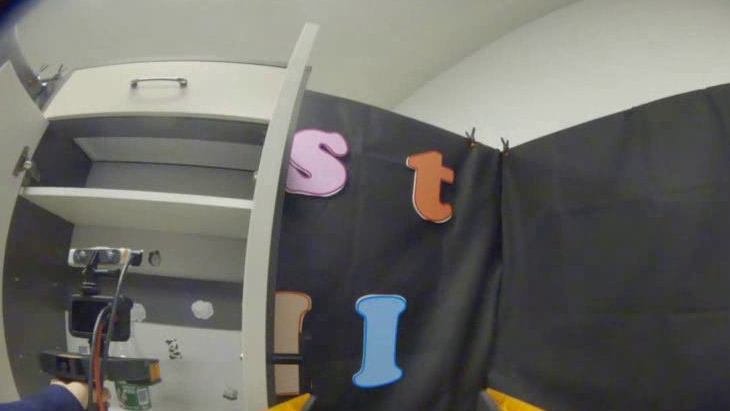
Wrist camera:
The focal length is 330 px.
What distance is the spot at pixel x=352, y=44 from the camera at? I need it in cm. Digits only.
203.8
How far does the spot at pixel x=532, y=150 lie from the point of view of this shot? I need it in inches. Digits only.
45.0
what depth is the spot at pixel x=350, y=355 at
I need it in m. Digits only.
0.768
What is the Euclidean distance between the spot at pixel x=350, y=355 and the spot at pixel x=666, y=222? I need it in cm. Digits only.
99.4
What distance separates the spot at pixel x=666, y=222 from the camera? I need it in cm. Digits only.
60.0
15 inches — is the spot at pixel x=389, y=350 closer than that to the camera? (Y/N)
N
